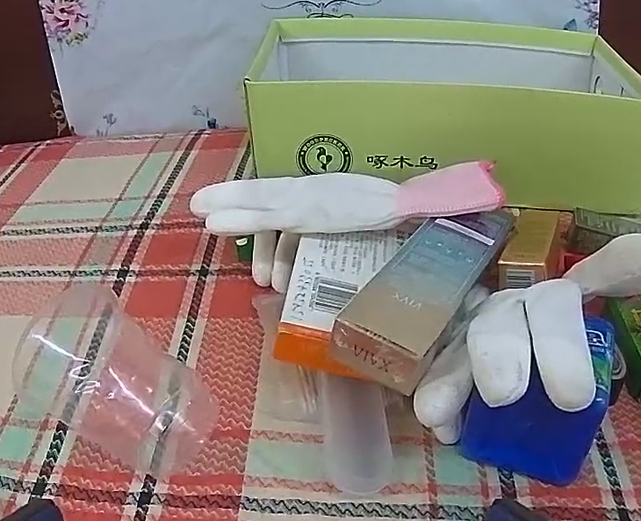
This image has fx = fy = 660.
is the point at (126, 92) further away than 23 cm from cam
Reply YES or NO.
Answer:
YES
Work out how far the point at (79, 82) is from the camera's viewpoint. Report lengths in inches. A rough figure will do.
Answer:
22
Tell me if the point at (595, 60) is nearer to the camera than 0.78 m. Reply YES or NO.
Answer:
YES
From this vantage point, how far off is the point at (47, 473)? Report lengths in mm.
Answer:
266
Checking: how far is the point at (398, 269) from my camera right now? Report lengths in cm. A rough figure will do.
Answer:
29
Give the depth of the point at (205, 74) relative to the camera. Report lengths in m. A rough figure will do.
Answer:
0.56
